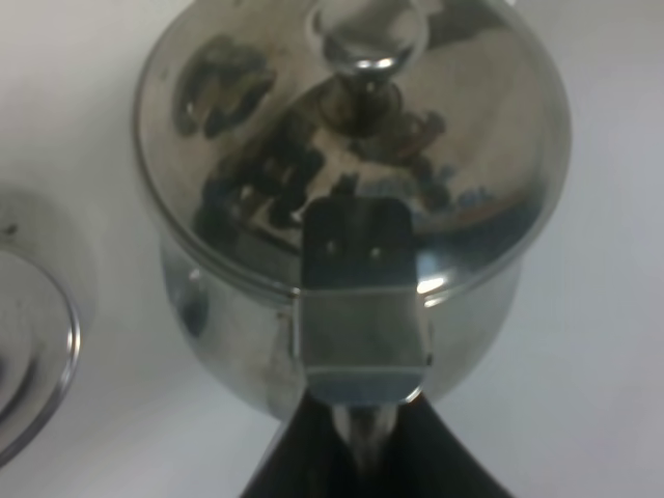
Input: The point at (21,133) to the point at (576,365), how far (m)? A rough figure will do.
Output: Around 0.26 metres, point to point.
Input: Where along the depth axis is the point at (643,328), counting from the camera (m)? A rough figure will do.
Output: It's roughly 0.30 metres from the lens.
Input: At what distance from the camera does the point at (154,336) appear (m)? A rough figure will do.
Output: The depth is 0.25 metres.
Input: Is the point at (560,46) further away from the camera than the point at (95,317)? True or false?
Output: true
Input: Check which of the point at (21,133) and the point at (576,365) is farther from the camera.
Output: The point at (576,365) sits farther back.
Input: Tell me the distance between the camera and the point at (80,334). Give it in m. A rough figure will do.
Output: Estimated at 0.22 metres.
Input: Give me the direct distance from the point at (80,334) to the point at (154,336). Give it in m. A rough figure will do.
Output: The distance is about 0.03 metres.
